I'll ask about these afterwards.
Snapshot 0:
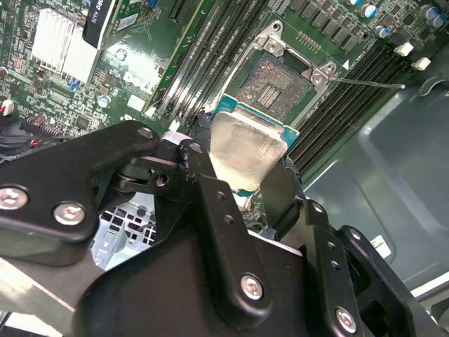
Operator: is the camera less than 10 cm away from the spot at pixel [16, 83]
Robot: no
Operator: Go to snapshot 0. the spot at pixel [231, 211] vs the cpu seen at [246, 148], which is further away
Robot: Looking at the spot at pixel [231, 211] and the cpu seen at [246, 148], the one further back is the cpu seen at [246, 148].
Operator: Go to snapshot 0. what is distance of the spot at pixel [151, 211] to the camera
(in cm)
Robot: As far as I can tell, the spot at pixel [151, 211] is 34.3 cm from the camera.
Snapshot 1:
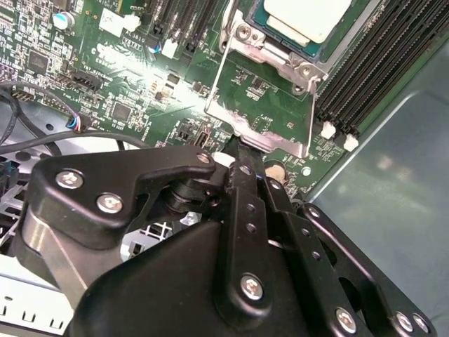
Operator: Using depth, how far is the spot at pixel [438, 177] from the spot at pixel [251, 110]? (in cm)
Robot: The vector from the spot at pixel [438, 177] to the spot at pixel [251, 110] has a length of 11.6 cm.
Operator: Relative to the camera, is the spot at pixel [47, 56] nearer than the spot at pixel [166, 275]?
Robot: no
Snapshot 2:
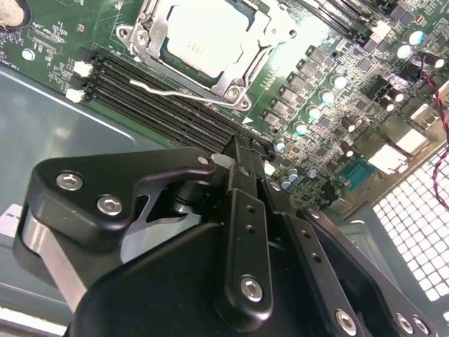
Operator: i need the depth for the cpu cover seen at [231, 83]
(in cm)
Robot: From where the picture was taken, the cpu cover seen at [231, 83] is about 19.1 cm away.
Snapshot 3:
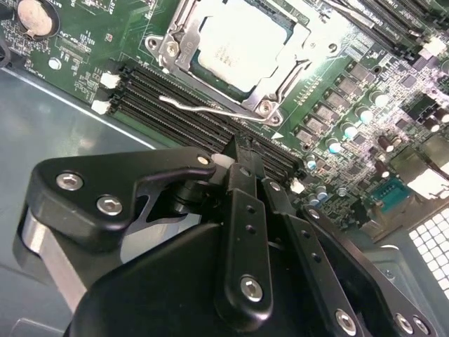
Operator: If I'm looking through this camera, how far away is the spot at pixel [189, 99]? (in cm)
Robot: The spot at pixel [189, 99] sits 18.8 cm from the camera.
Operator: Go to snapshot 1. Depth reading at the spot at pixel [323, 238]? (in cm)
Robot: In camera coordinates, the spot at pixel [323, 238] has a depth of 10.8 cm.
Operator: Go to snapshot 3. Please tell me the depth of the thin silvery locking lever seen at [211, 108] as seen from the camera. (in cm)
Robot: The distance from the camera to the thin silvery locking lever seen at [211, 108] is 19.0 cm.
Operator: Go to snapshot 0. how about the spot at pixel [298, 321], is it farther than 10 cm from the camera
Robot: no
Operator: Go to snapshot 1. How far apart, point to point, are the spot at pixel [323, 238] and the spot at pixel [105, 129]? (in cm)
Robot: The distance of the spot at pixel [323, 238] from the spot at pixel [105, 129] is about 16.8 cm.
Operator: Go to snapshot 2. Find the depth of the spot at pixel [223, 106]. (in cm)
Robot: Looking through the camera, the spot at pixel [223, 106] is about 20.3 cm away.
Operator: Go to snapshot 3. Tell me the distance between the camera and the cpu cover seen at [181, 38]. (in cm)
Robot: From the lens, the cpu cover seen at [181, 38] is about 16.4 cm away.
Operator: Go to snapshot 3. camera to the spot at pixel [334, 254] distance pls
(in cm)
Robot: The estimated depth of the spot at pixel [334, 254] from the camera is 10.1 cm.
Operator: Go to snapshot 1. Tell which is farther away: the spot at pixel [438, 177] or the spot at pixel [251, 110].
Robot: Depth comparison of the spot at pixel [438, 177] and the spot at pixel [251, 110]: the farther is the spot at pixel [251, 110].
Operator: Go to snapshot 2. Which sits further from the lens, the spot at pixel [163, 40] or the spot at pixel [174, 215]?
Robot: Of the spot at pixel [174, 215] and the spot at pixel [163, 40], the one sitting further away is the spot at pixel [163, 40].
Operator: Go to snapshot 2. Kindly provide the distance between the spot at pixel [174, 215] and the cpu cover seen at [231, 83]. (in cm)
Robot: The cpu cover seen at [231, 83] lies at a distance from the spot at pixel [174, 215] of about 11.5 cm.
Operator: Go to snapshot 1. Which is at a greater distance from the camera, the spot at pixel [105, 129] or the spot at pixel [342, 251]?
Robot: Of the spot at pixel [105, 129] and the spot at pixel [342, 251], the camera is farther from the spot at pixel [105, 129].
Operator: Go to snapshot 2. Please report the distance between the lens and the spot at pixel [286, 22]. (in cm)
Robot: The spot at pixel [286, 22] appears at a camera distance of 17.3 cm.
